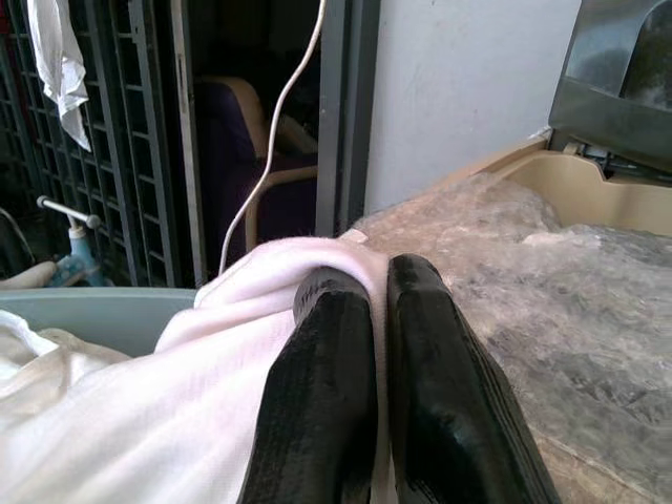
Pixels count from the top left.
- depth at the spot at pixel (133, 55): 119.4 centimeters
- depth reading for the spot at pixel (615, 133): 42.8 centimeters
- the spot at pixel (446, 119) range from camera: 72.6 centimeters
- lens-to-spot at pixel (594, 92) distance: 43.5 centimeters
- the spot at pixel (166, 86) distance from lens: 126.8 centimeters
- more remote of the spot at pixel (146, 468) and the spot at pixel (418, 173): The spot at pixel (418, 173)
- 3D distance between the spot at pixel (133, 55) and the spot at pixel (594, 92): 119.3 centimeters
